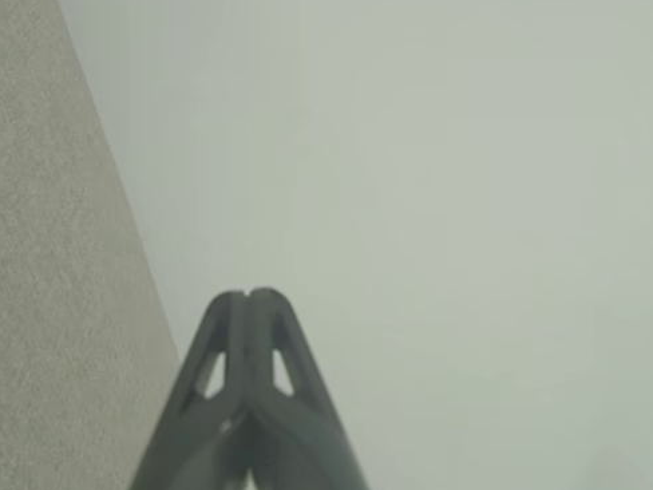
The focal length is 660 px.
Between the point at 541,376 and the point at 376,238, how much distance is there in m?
0.290

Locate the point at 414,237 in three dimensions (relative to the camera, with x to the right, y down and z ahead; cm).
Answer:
(8.8, -0.9, 69.6)

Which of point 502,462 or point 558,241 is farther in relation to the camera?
point 502,462

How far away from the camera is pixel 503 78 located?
609 millimetres

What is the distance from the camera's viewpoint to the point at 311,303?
2.407ft

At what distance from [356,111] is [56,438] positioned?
16.55 inches

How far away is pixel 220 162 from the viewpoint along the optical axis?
0.639 meters

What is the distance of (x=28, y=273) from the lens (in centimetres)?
28.0

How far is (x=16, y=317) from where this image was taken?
0.871ft

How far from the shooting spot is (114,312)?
0.368 metres

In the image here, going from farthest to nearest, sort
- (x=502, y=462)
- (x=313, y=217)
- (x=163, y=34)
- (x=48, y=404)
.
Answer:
(x=502, y=462), (x=313, y=217), (x=163, y=34), (x=48, y=404)

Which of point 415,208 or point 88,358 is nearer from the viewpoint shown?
point 88,358

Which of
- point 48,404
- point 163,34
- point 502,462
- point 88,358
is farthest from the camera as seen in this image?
point 502,462

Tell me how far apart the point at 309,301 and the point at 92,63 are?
13.09 inches

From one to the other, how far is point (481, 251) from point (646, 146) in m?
0.183

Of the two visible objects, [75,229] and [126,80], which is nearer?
[75,229]

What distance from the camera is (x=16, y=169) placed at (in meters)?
0.284

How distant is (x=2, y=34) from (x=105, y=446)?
0.207 m

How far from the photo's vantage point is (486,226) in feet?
2.274

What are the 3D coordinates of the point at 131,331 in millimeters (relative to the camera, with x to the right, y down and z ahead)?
(-119, 52, 394)

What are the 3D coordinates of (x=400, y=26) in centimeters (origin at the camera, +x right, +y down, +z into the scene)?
(6.2, -18.9, 57.8)

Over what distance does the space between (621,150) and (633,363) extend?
287mm

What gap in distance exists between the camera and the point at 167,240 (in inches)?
26.96
